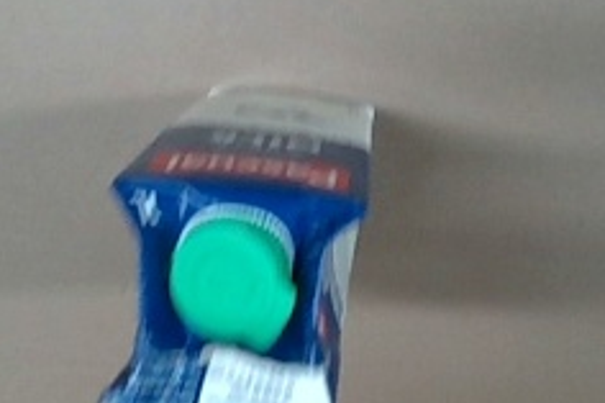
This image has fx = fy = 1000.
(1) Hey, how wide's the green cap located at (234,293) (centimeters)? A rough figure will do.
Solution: about 3 cm
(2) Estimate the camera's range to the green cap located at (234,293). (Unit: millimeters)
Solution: about 263 mm
